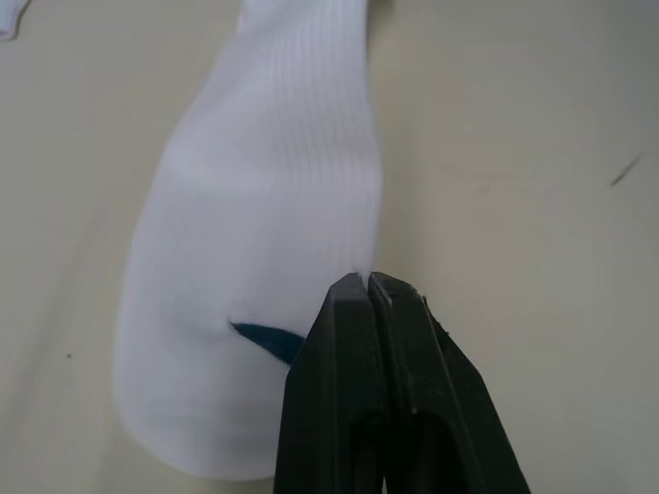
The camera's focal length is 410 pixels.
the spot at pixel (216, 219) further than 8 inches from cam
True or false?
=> false
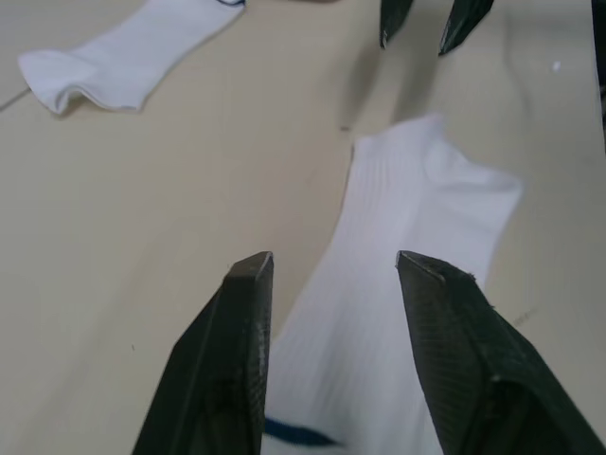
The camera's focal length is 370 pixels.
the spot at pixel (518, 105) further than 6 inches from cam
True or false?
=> true
